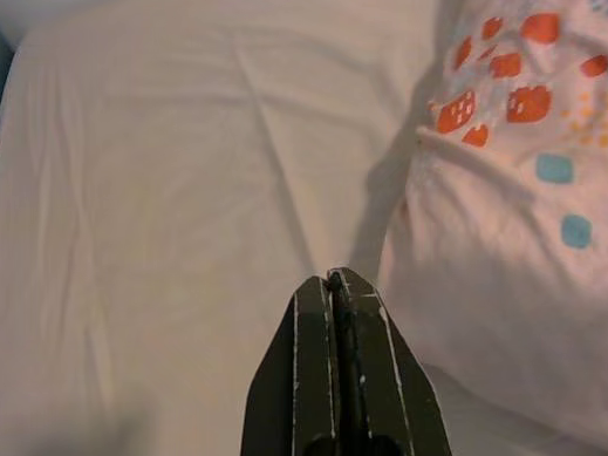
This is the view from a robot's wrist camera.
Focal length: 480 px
**Question:** Need to know the nearer one: the spot at pixel [252, 54] or the spot at pixel [83, 376]. Reply in plain English.
**Answer:** Between the spot at pixel [252, 54] and the spot at pixel [83, 376], the lens is nearest to the spot at pixel [83, 376].

**Question:** Could you estimate how far the spot at pixel [216, 82] is from the camera (cm)? Reply in plain English.
**Answer:** The camera sees the spot at pixel [216, 82] at a depth of 62 cm.

**Question:** How far does the camera sit from the spot at pixel [487, 397] (cm)? Reply in plain English.
**Answer:** The depth of the spot at pixel [487, 397] is 33 cm.

**Question:** How far does the camera sit from the spot at pixel [496, 12] (cm)? Reply in plain English.
**Answer:** Looking through the camera, the spot at pixel [496, 12] is about 44 cm away.

